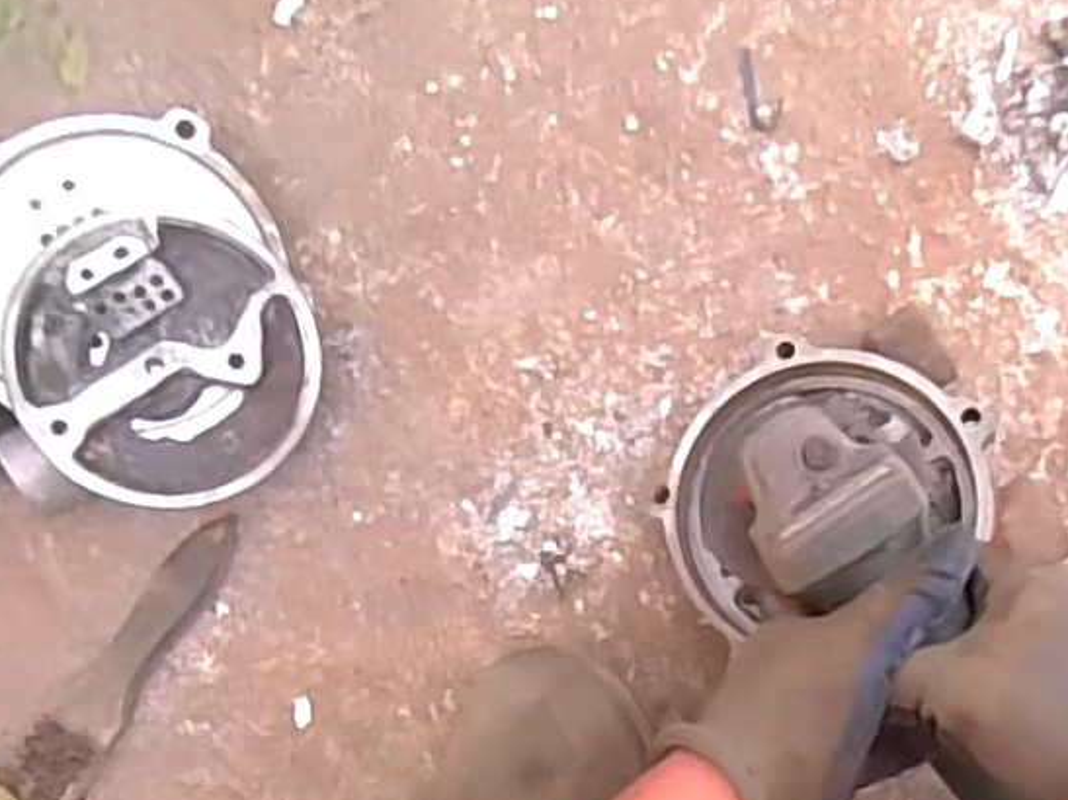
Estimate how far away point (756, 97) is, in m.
0.68
